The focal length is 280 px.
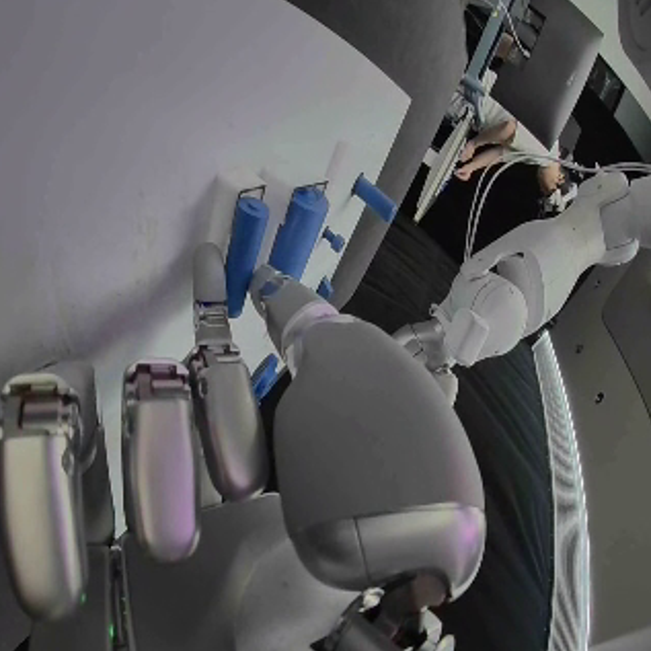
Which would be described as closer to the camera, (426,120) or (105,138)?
(105,138)

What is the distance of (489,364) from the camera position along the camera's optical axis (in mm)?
1900

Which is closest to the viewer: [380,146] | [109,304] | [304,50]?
[109,304]

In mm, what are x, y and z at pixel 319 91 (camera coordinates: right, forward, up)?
(1, 137, 106)

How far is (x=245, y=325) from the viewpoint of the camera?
0.22 metres

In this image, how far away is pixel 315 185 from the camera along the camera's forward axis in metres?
0.15

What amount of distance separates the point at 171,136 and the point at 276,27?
5.8cm

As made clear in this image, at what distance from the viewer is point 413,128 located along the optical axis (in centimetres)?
38.4

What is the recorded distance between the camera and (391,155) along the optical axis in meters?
0.36

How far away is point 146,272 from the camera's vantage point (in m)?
0.10

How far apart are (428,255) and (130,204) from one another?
2518mm

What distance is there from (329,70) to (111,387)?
7.23 inches

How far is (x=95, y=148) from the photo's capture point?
0.06 metres

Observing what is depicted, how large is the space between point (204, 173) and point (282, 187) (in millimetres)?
42

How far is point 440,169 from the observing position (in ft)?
4.83

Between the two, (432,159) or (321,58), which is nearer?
(321,58)

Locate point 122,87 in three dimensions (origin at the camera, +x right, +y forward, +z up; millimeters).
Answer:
(-54, 53, 56)

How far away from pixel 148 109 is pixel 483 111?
1464 mm

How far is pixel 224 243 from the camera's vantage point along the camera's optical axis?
0.399 ft

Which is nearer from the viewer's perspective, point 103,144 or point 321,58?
point 103,144

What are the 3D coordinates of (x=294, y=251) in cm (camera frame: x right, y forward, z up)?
(-1.7, 15.7, 3.4)

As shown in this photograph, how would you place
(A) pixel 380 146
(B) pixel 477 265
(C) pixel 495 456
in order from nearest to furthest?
(A) pixel 380 146
(B) pixel 477 265
(C) pixel 495 456
